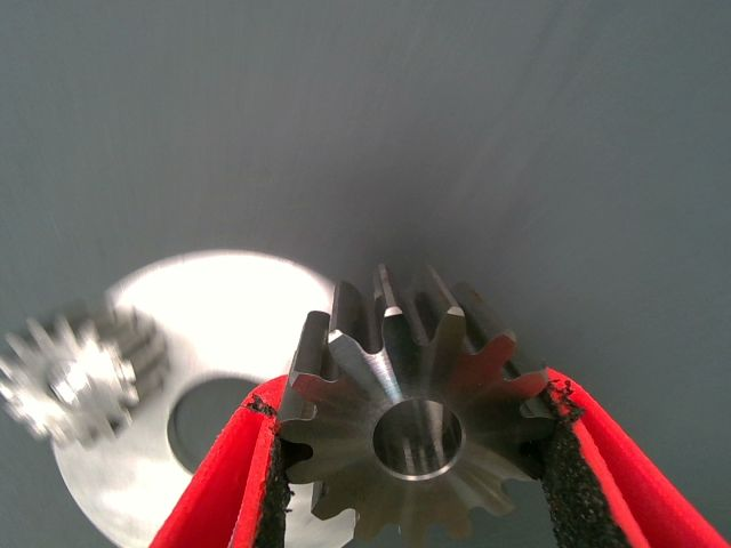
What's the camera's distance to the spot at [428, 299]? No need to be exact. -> 8 cm
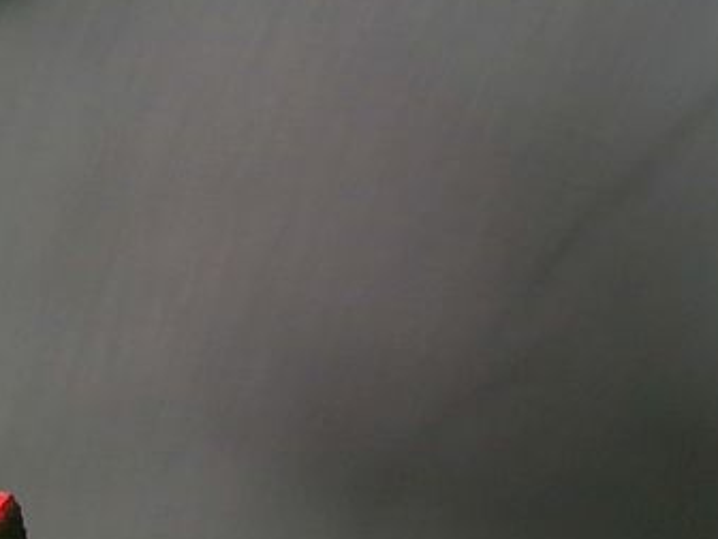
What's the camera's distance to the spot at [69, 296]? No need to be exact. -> 21 cm
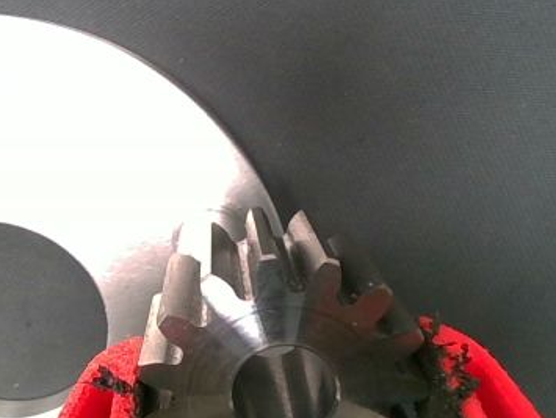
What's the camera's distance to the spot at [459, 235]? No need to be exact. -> 15 cm
